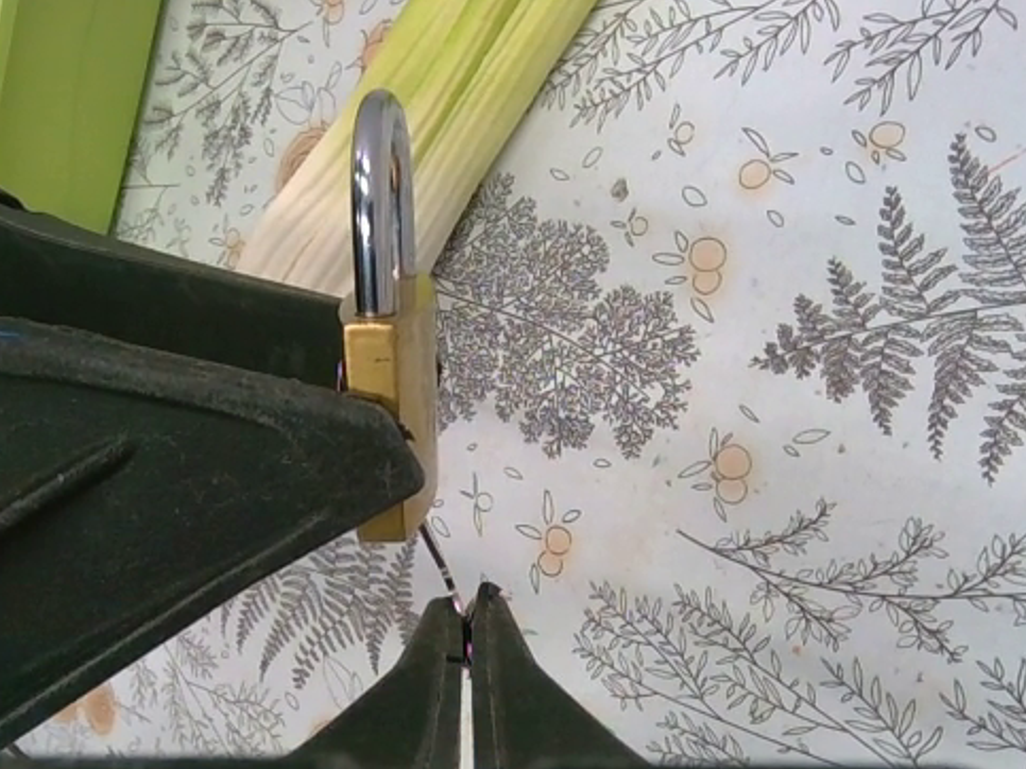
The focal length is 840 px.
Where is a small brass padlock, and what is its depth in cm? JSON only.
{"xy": [389, 309], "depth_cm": 10.5}
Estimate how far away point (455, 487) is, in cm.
29.0
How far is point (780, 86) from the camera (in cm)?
22.4
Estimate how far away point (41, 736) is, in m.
0.47
